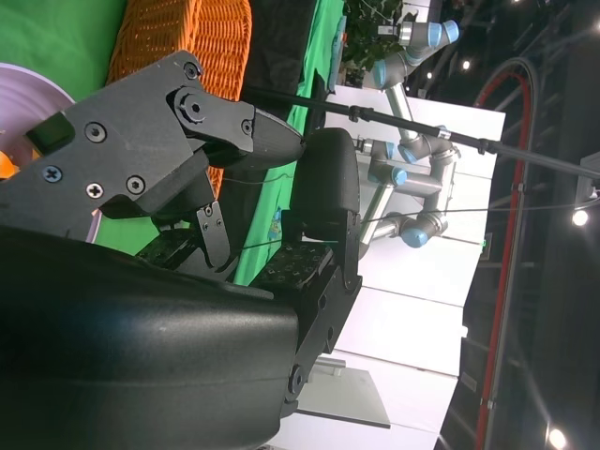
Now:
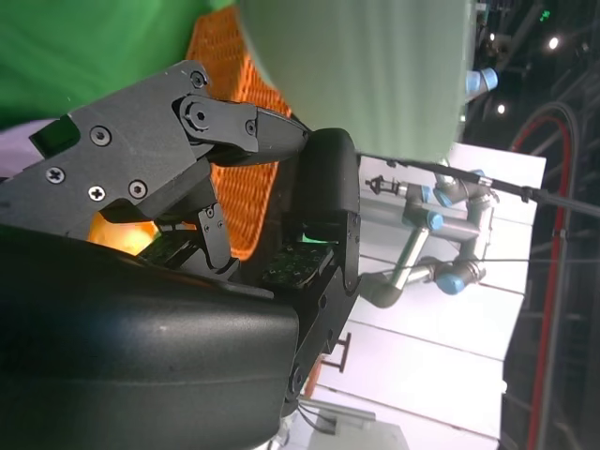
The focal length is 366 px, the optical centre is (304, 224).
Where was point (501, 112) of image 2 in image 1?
[466, 68]
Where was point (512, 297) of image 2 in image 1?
[472, 248]
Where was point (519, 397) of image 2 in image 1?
[478, 340]
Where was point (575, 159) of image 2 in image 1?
[534, 115]
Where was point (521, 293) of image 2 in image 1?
[480, 244]
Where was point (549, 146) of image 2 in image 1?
[511, 102]
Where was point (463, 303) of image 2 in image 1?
[426, 255]
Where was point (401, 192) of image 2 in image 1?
[366, 149]
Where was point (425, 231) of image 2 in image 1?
[390, 187]
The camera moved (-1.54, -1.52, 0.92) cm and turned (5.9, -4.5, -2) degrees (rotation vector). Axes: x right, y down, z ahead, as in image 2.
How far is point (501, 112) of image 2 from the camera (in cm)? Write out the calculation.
In image 1: (466, 68)
Lens distortion: small
Without the rotation = (466, 68) rotated by (-5.9, 4.5, 2) degrees = (500, 112)
Disparity in x = 500 − 501 = -1 px, too small to triangulate
Depth ≈ 518.8 cm
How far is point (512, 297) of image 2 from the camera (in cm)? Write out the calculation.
In image 1: (472, 248)
Lens distortion: small
Without the rotation = (472, 248) rotated by (-5.9, 4.5, 2) degrees = (509, 295)
Disparity in x = 509 − 512 = -3 px, too small to triangulate
Depth ≈ 183.0 cm
